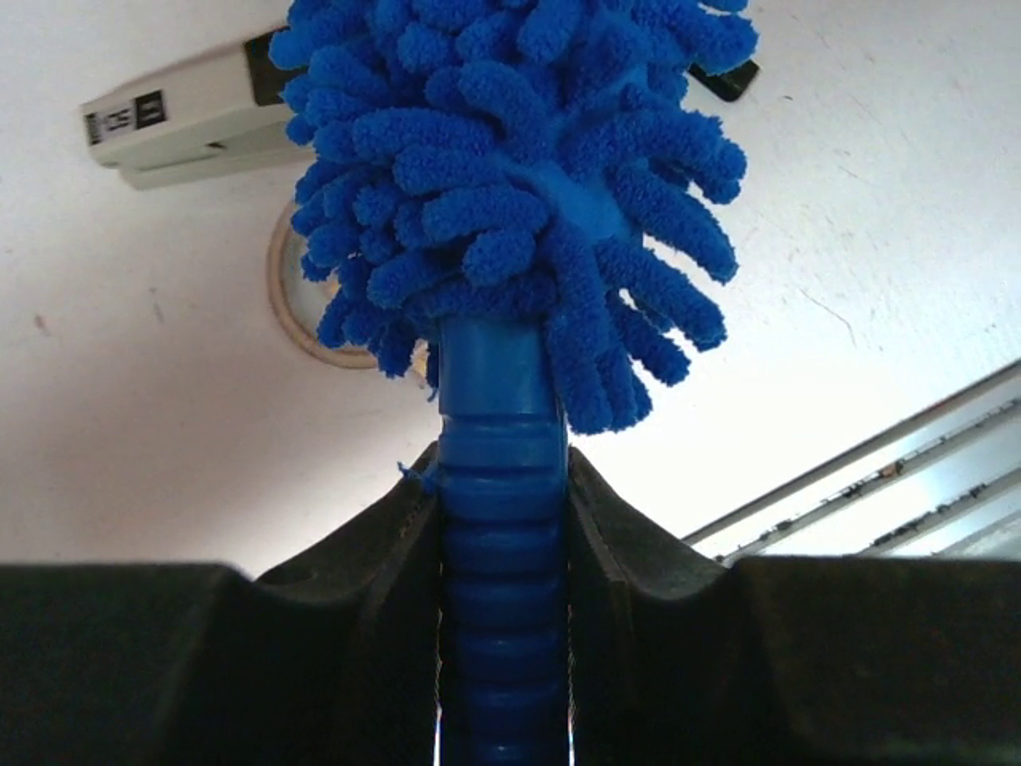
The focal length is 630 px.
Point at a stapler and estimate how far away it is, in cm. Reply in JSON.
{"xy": [177, 112], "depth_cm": 25.1}
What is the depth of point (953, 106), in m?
0.295
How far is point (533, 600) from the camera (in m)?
0.113
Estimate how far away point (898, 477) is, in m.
0.303
